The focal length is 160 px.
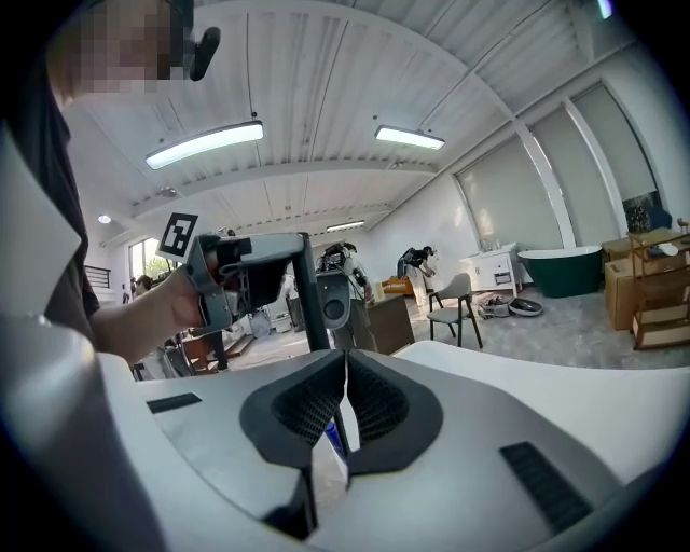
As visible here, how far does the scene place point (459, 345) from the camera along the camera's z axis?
129.4cm

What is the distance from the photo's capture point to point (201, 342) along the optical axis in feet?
7.785

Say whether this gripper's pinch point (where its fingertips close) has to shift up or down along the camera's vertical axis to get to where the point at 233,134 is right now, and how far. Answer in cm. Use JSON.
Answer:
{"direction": "up", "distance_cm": 128.9}

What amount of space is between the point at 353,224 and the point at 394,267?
205.7 cm

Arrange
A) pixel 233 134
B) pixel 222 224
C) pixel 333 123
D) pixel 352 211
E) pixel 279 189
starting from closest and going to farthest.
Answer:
pixel 233 134 < pixel 333 123 < pixel 279 189 < pixel 222 224 < pixel 352 211

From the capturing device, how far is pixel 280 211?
3536mm

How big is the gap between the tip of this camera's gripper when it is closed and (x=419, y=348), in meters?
1.021

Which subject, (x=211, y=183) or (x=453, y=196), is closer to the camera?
(x=211, y=183)

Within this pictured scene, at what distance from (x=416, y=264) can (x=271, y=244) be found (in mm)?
3544

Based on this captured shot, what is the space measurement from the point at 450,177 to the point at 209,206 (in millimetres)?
4898

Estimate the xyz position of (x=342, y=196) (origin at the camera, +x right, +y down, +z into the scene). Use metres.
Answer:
(-0.081, -1.752, 3.704)

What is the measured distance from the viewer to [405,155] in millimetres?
2600

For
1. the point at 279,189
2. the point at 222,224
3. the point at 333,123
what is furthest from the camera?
the point at 222,224

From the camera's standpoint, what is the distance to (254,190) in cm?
246.4

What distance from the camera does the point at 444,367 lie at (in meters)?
0.720

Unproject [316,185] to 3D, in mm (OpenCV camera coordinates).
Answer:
(-574, -1651, 2973)

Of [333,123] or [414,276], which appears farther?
[414,276]

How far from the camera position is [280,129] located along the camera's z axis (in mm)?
1505

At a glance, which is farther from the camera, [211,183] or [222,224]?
[222,224]

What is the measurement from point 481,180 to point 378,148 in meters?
2.170

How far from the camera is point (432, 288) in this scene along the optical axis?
407.7 cm

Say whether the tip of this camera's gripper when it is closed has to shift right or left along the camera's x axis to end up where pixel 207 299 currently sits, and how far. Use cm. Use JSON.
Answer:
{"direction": "left", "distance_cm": 15.4}

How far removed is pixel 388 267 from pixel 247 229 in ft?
15.108

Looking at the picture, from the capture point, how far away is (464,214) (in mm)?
2949

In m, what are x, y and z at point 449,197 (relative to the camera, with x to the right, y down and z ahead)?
(2.343, -1.639, 3.167)

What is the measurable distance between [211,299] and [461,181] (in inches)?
168.21

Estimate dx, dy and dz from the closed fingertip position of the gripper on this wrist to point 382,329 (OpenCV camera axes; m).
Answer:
(0.373, 0.543, 1.457)
